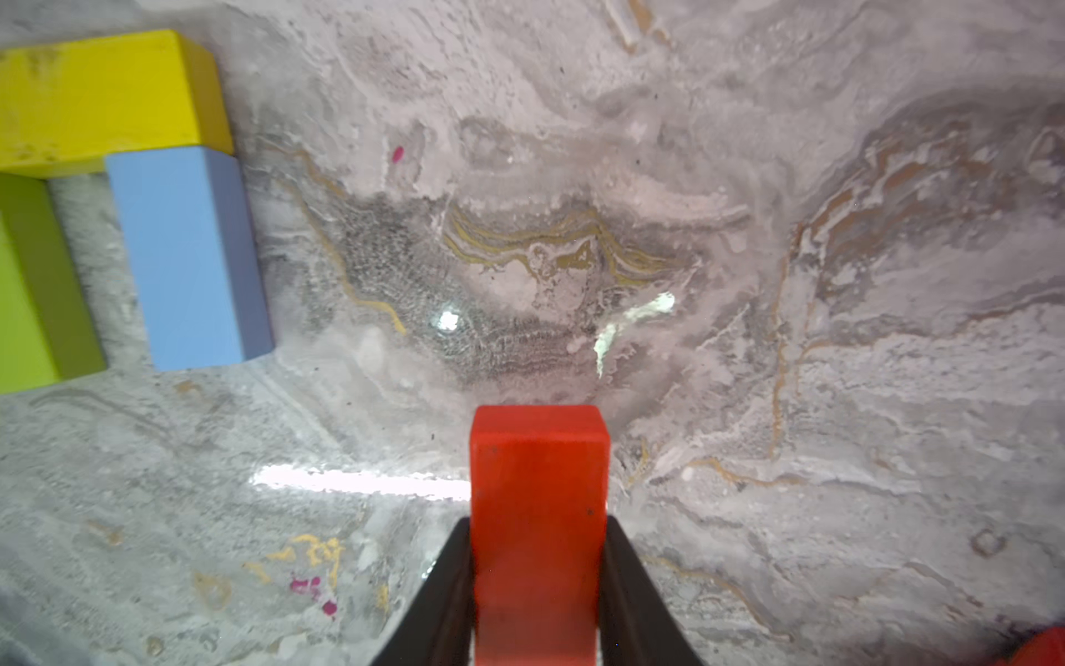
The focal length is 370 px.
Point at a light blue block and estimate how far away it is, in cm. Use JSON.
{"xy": [179, 188], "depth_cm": 10.8}
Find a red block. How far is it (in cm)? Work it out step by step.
Pixel: (538, 449)
Edge pixels: (471, 535), (604, 535)
Size in pixels = 604 - 471 = 133 px
True size ≈ 2.9 cm
Distance from the camera = focal length · true size / size in pixels = 370 · 2.9 / 133 = 8.1 cm
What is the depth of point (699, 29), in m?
0.119
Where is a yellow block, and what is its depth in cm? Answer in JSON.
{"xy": [94, 98], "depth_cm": 10.5}
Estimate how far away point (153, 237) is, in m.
0.110
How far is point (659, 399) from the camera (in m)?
0.137
